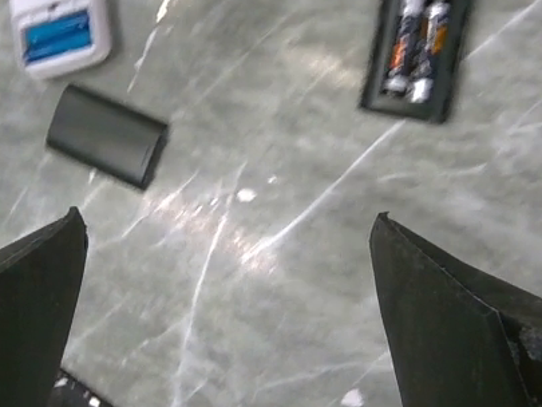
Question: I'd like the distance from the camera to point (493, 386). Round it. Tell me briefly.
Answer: It's 8 cm away.

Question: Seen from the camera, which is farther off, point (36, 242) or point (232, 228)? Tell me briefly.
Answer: It's point (232, 228).

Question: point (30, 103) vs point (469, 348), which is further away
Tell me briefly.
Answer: Point (30, 103) is farther.

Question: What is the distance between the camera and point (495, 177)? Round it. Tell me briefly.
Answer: That's 23 cm.

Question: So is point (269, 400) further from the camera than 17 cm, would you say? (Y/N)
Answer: Y.

